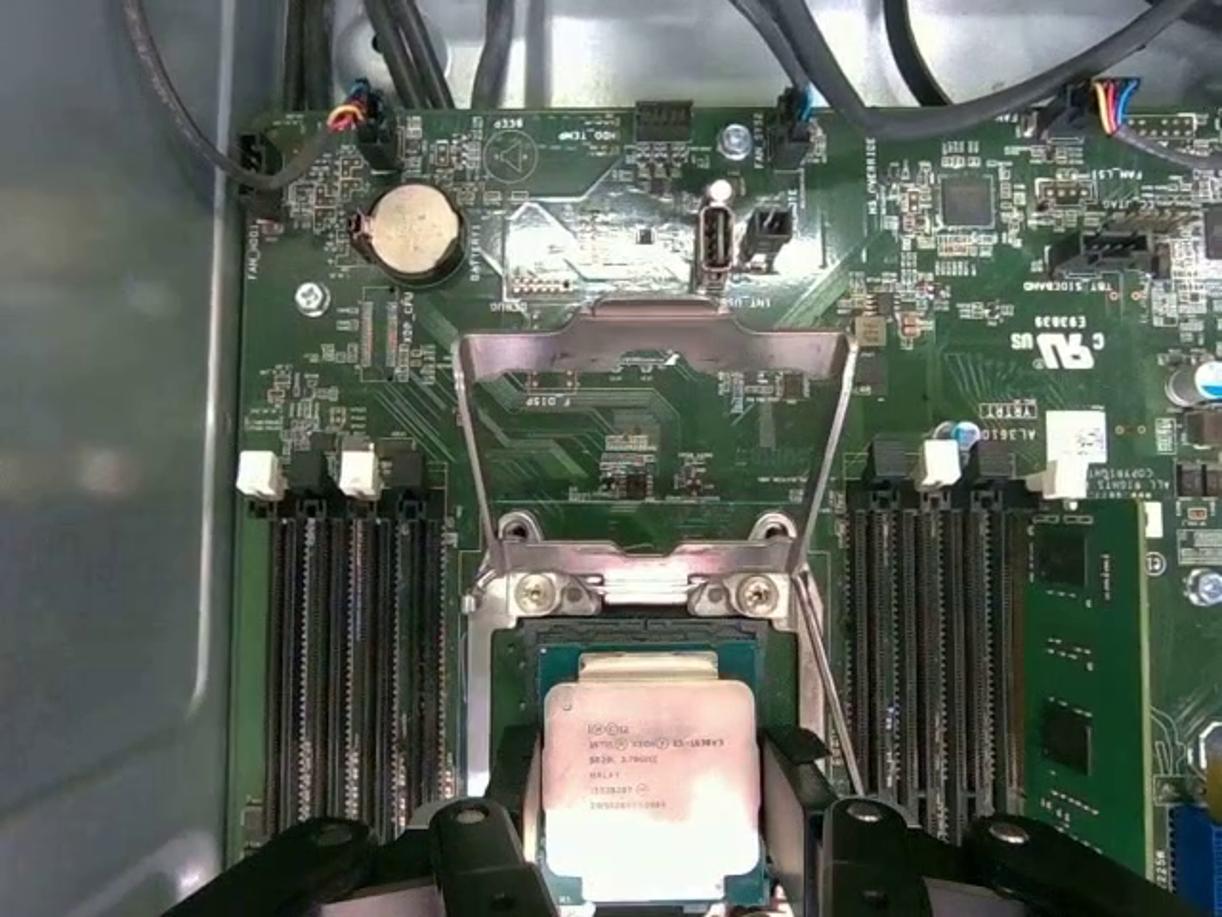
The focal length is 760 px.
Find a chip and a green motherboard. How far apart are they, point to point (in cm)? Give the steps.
Chip: at (965, 191), depth ≈ 16.8 cm
Green motherboard: at (1020, 281), depth ≈ 16.7 cm
Gap across the image ≈ 2.4 cm
Depth gap = 16.8 - 16.7 = 0.1 cm
Straight-line distance = √(gap across the image² + depth gap²) = √(2.4² + 0.1²) = 2.4 cm
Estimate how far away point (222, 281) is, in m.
0.165
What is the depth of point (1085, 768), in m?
0.138
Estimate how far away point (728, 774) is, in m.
0.152
